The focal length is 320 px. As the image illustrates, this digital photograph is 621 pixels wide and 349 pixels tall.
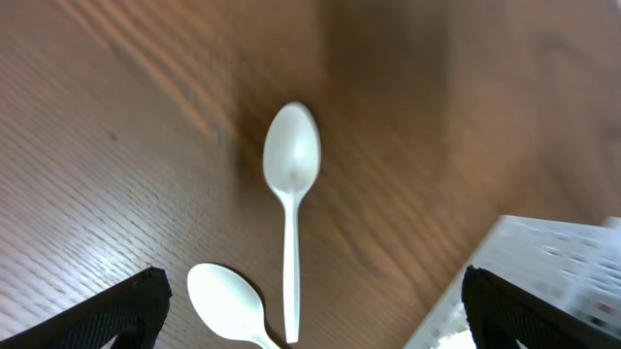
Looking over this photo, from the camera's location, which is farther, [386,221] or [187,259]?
[386,221]

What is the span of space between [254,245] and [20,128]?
0.151 meters

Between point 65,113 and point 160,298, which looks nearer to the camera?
point 160,298

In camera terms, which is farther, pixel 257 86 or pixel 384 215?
pixel 384 215

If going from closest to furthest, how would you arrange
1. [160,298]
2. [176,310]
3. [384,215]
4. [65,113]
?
[160,298]
[65,113]
[176,310]
[384,215]

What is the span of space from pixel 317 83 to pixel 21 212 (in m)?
0.195

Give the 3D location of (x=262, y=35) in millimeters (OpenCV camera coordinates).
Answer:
(-33, -93, 208)

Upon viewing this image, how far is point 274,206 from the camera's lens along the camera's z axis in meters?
0.219

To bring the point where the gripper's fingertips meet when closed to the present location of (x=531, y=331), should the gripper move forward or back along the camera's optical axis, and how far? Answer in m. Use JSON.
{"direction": "back", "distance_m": 0.028}

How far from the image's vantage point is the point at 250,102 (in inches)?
8.24

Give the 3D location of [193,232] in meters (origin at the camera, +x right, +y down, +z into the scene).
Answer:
(-0.078, 0.037, 0.205)

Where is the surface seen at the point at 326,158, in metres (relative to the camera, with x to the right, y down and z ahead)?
(0.010, -0.012, 0.226)

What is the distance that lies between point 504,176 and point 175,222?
0.265m

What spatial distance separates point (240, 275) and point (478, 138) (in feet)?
0.714

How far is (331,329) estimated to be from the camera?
0.237 m

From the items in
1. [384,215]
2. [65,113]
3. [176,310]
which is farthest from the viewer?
[384,215]

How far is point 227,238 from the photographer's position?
21.1cm

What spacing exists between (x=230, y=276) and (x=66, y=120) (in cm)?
13.7

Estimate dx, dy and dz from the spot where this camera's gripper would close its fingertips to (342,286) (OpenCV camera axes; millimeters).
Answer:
(23, 50, 142)

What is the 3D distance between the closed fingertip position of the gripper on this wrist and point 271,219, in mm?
126

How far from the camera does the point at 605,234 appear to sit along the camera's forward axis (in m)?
0.198

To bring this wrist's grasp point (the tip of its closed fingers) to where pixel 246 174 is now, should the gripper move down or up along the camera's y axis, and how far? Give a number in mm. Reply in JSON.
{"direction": "up", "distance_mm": 34}

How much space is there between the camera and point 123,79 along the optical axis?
0.616 feet

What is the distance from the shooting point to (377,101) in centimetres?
23.4

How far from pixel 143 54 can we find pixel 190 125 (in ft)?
0.163

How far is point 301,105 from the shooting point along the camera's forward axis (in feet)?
0.718

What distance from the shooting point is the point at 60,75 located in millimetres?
179
